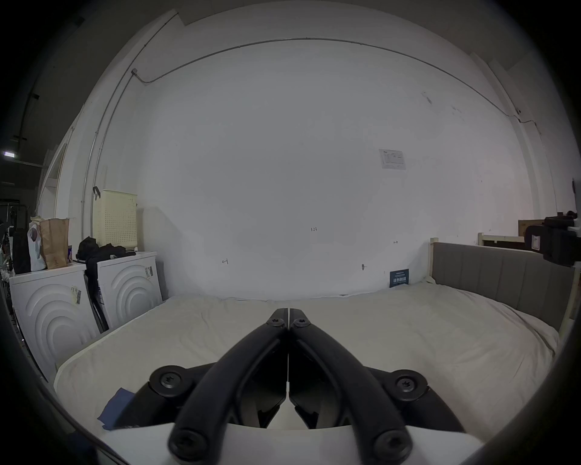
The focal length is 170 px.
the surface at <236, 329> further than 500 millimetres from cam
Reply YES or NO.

YES

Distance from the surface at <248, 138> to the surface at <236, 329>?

Roughly 1244 millimetres in a straight line.

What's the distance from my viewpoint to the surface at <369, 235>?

About 1119 millimetres.

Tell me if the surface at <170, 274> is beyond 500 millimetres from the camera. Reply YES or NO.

YES

